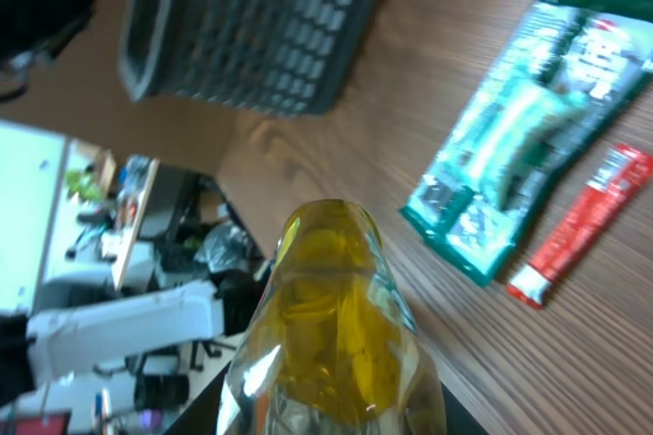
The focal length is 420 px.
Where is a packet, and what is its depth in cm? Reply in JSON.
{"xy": [630, 166], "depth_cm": 32.2}
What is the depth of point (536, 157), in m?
0.368
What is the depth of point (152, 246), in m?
2.532
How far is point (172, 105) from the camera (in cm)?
90.8
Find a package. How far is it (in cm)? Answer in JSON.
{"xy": [584, 55], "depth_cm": 34.9}
